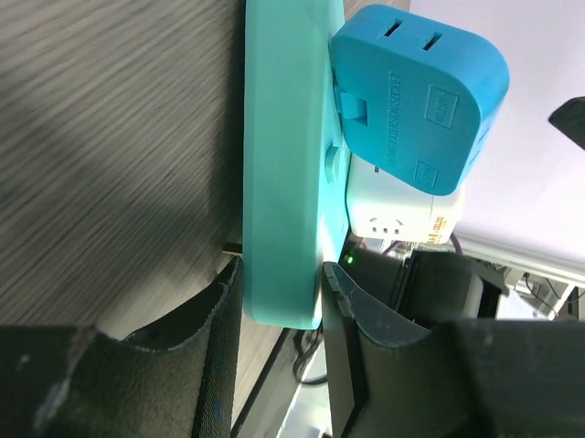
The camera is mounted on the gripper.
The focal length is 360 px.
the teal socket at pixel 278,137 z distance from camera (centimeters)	13
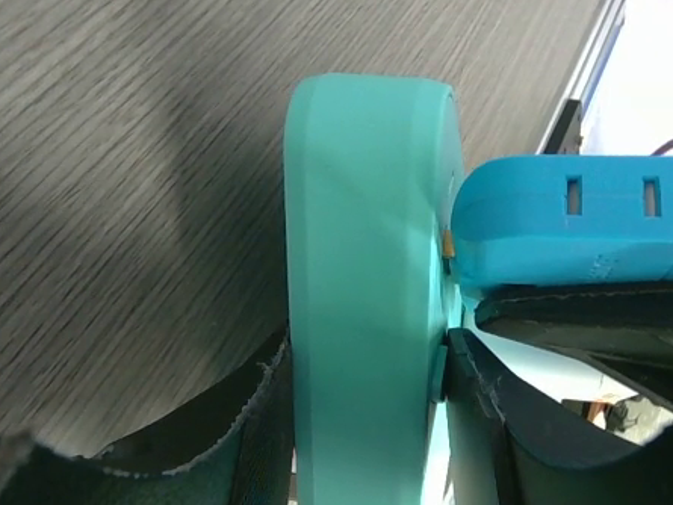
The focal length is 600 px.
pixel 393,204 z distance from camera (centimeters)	11
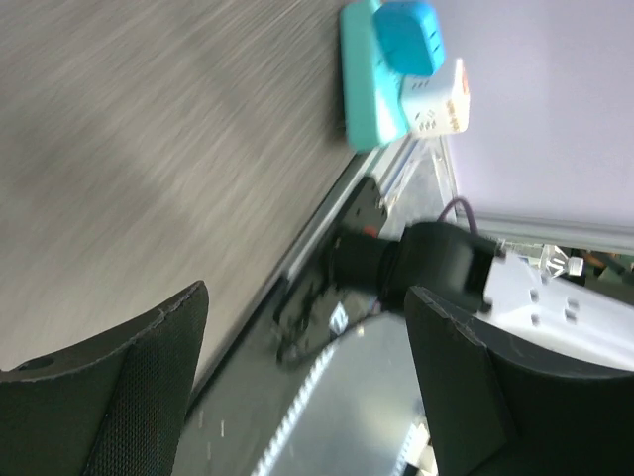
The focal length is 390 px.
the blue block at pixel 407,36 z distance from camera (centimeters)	34
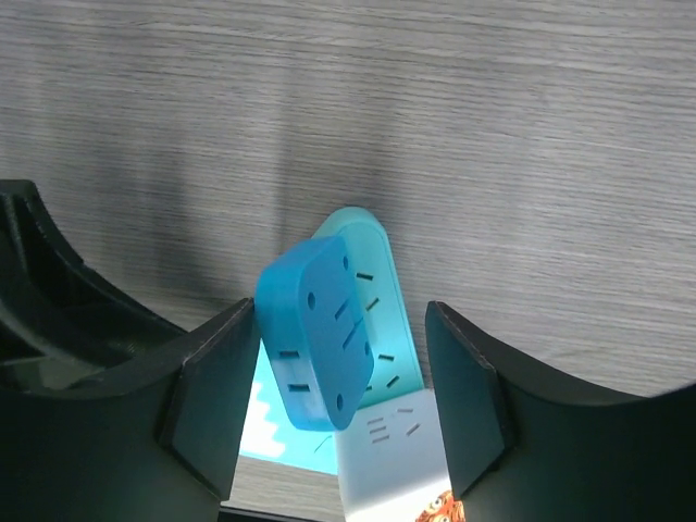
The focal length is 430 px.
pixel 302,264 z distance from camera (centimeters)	14
